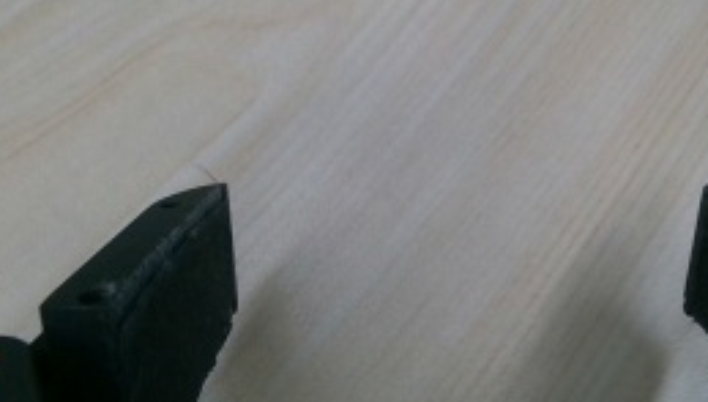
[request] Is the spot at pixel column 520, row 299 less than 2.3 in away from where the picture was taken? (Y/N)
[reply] N.
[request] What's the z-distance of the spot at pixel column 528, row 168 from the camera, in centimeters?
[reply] 12.1 cm.
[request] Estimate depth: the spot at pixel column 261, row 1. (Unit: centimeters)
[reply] 14.4 cm.
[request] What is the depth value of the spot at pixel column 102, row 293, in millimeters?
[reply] 67 mm.
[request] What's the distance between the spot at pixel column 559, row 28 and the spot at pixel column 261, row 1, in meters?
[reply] 0.071 m.
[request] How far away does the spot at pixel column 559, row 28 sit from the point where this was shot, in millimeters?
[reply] 135 mm.
